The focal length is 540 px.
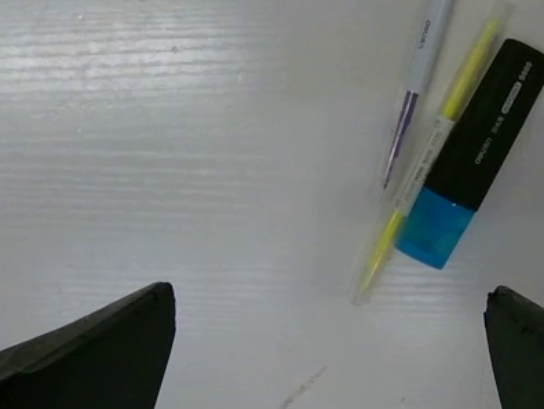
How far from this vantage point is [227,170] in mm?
259

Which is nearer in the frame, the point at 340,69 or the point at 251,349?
the point at 340,69

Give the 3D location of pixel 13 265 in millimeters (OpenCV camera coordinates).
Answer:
(-129, 31, 290)

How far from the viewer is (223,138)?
25.6cm

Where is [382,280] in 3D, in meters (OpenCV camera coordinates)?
(0.055, 0.038, 0.264)

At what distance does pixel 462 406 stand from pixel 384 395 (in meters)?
0.04

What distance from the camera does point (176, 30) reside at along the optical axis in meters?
0.25

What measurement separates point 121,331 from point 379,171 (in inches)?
6.21

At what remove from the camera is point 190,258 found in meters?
0.28

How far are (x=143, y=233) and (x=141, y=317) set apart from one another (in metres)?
0.15

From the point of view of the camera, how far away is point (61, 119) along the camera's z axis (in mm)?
265

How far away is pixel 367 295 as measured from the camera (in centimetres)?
26.7

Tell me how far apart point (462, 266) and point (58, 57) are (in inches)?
8.26

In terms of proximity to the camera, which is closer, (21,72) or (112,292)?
(21,72)

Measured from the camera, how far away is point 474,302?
0.26 meters

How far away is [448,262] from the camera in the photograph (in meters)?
0.26

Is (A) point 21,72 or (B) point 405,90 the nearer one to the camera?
(B) point 405,90
